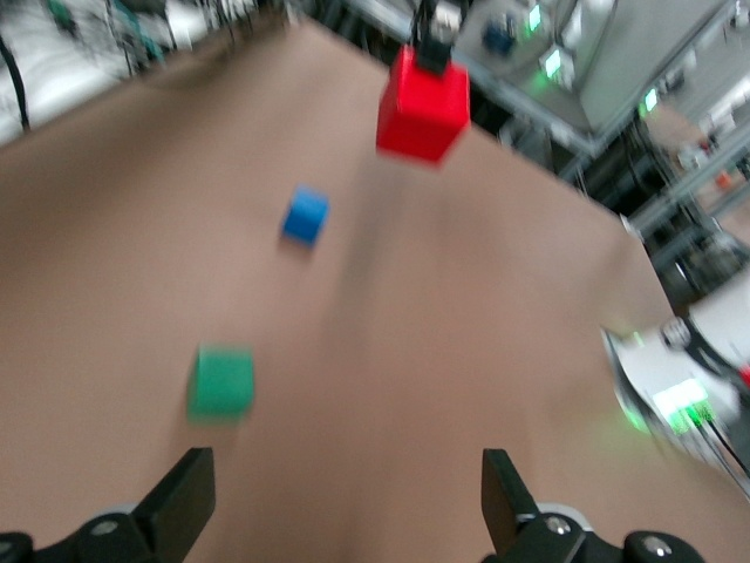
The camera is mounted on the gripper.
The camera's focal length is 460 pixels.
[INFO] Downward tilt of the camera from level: 40°
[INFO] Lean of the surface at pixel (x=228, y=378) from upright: 88°
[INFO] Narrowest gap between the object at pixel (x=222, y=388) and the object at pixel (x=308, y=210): 22.4 cm
